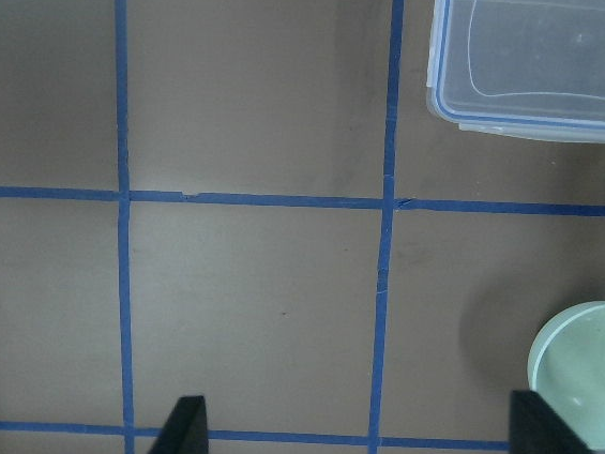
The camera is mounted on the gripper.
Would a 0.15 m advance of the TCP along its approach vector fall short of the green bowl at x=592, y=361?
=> yes
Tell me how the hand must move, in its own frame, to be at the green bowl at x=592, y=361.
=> It's 252 mm right, 109 mm down and 310 mm forward in the gripper's frame.
